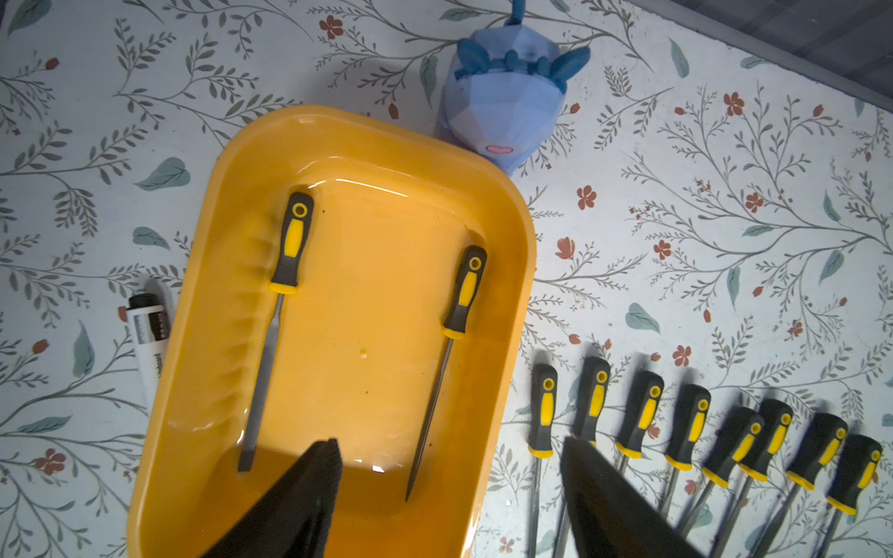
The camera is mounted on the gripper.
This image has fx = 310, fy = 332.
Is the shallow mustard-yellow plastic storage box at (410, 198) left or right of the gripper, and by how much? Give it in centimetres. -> 2.4 cm to the left, roughly.
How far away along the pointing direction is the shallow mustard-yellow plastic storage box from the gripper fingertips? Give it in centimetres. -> Close to 15.6 cm.
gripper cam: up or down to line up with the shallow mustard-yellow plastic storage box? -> The gripper should go up.
